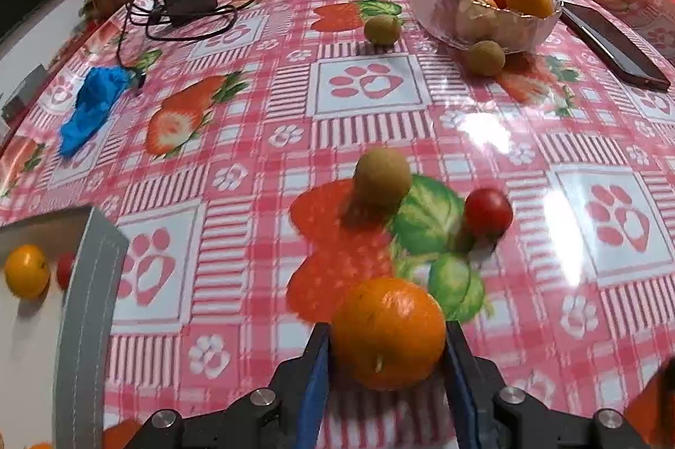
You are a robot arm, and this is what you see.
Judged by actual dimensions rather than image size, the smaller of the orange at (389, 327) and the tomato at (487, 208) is the tomato.
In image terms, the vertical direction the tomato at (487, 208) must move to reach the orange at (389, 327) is down.
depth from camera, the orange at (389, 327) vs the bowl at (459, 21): closer
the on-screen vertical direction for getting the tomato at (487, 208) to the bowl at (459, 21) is up
